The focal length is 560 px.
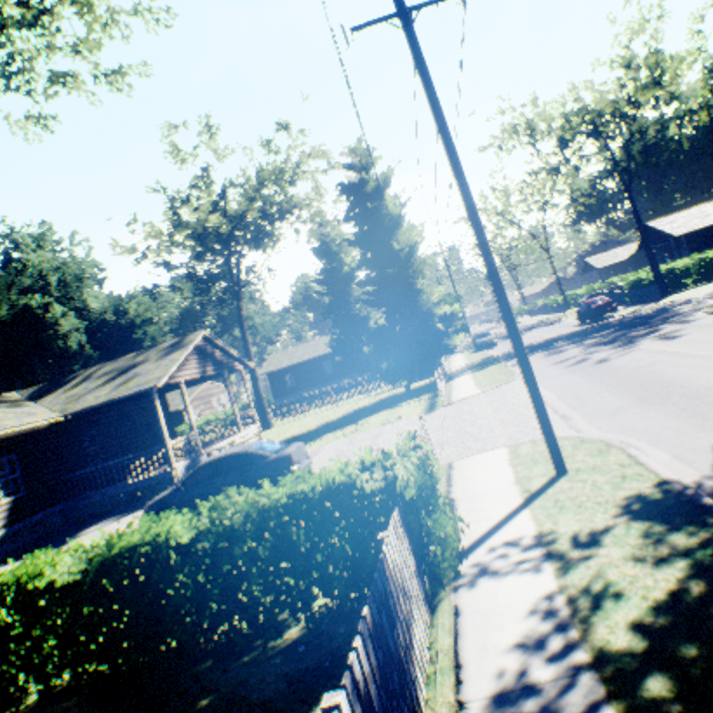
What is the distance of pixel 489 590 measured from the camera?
21.9 ft

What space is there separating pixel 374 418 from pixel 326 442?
11.7ft

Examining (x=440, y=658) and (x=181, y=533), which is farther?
(x=181, y=533)

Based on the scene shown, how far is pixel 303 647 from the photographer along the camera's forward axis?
7.07 meters

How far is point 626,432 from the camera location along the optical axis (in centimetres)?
1097

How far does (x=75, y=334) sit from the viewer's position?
53.6 meters

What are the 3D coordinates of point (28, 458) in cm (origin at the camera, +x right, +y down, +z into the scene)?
(-1292, 382, 2364)

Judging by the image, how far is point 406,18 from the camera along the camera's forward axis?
9.51m

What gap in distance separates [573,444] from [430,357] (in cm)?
2265

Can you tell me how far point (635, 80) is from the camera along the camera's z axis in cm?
3836

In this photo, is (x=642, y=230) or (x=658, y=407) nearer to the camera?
(x=658, y=407)

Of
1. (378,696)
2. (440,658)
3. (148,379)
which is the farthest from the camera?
(148,379)

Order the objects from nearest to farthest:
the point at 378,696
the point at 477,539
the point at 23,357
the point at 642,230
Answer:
the point at 378,696 → the point at 477,539 → the point at 642,230 → the point at 23,357

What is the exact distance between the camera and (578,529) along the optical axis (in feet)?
24.1

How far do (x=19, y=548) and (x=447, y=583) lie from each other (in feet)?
68.0

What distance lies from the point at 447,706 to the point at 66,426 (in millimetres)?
25091

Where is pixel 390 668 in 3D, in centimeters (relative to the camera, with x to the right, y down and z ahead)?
(27, 229, 451)

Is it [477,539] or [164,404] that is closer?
[477,539]

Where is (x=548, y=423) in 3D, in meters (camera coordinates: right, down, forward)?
(3.30, 1.09, 9.57)

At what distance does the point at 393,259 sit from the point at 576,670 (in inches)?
1214

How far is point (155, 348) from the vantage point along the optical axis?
28.8m

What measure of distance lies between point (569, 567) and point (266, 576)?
3581 millimetres

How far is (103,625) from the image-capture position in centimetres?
781
